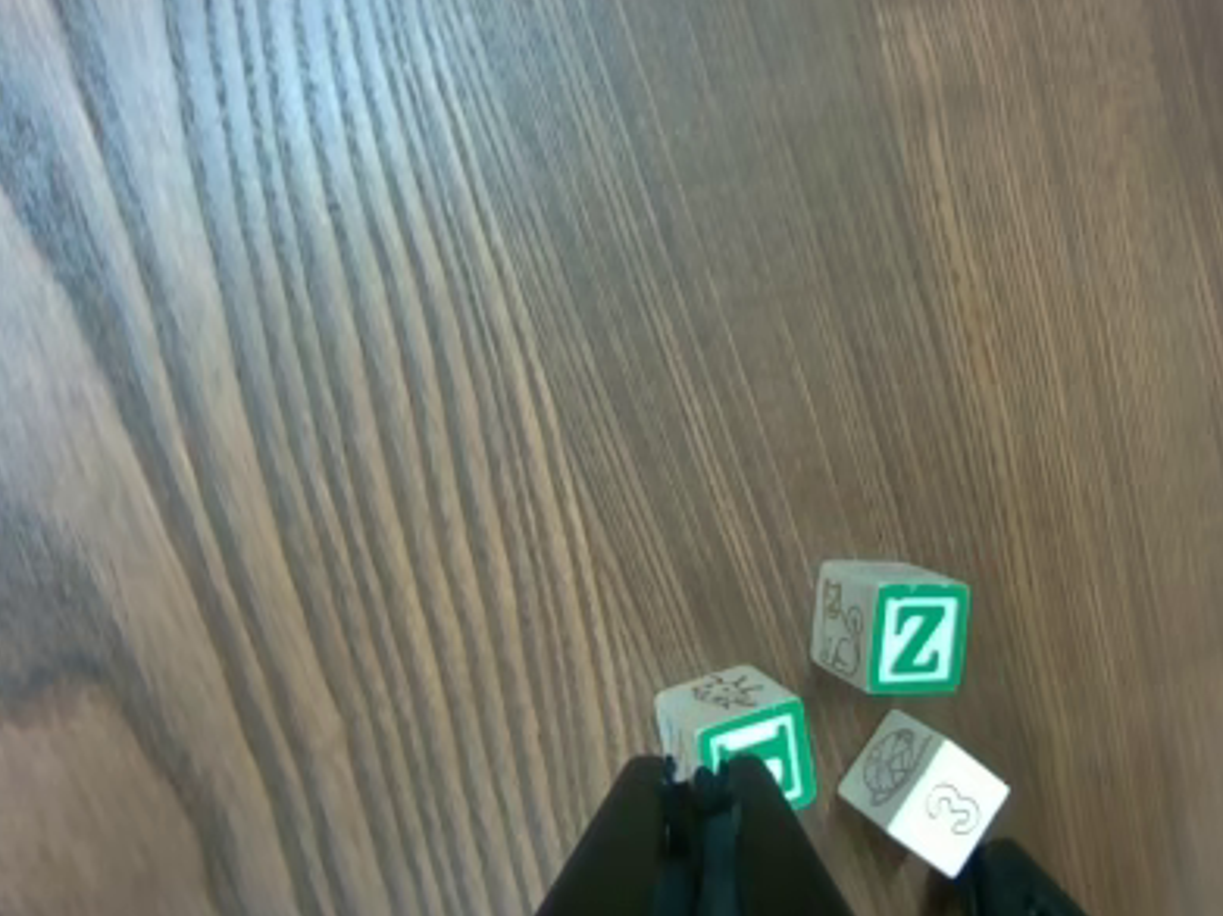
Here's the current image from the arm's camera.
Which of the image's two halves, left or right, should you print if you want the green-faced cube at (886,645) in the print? right
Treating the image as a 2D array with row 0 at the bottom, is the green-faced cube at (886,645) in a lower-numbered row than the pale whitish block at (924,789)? no
